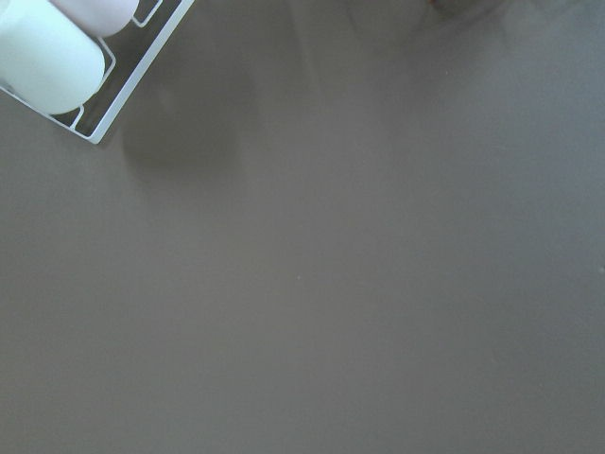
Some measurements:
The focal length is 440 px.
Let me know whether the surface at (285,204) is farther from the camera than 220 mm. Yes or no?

Yes

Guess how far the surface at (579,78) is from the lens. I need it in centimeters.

Roughly 41 cm from the viewpoint.

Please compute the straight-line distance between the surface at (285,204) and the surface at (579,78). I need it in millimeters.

Just about 300 mm.

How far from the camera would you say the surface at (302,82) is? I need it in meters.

Estimated at 0.43 m.

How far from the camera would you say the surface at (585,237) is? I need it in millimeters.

381 mm, roughly.

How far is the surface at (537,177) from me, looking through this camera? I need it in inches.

The surface at (537,177) sits about 16 in away.

